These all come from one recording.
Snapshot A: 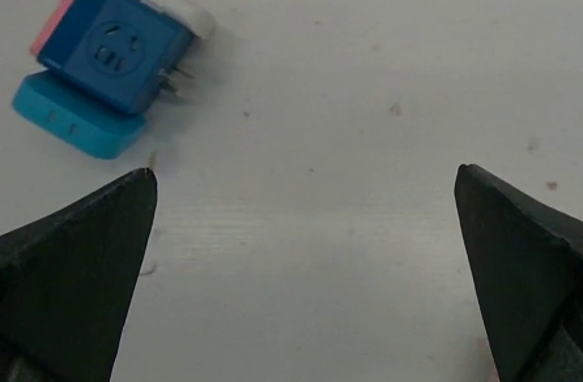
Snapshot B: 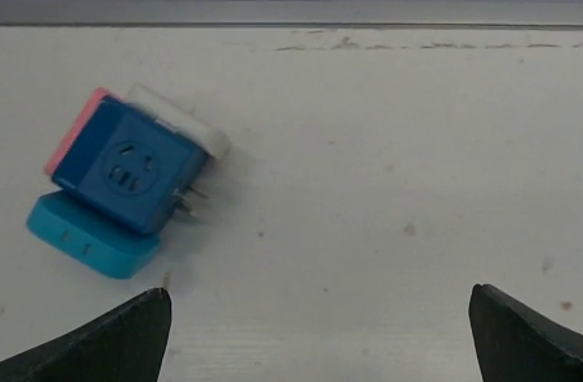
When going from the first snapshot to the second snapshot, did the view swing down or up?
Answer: up
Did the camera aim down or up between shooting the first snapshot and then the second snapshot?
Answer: up
